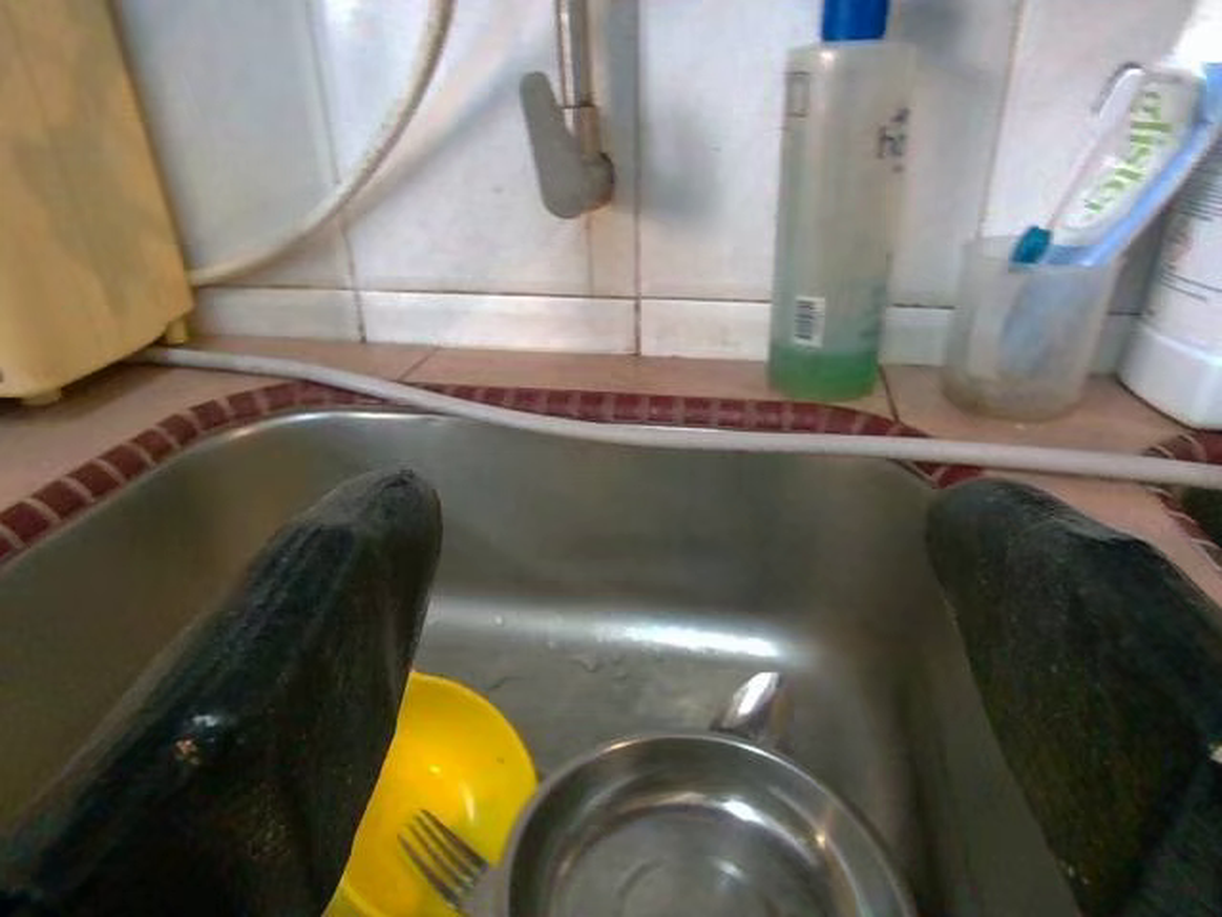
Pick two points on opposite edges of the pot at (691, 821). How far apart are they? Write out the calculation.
Actual size ≈ 15.3 cm
Opposite edges: (522, 821), (865, 821)
Size in the image = 865 − 522 = 343 px
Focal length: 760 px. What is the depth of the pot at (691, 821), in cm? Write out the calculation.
Depth = focal length × actual size / size in the image = 760 × 15.3 / 343 = 33.9 cm
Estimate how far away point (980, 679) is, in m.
0.088
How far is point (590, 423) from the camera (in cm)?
41.9
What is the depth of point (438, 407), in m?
0.433
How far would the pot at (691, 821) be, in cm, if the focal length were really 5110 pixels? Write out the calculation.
Depth = focal length × actual size / size in the image = 5110 × 15.3 / 343 = 227.9 cm
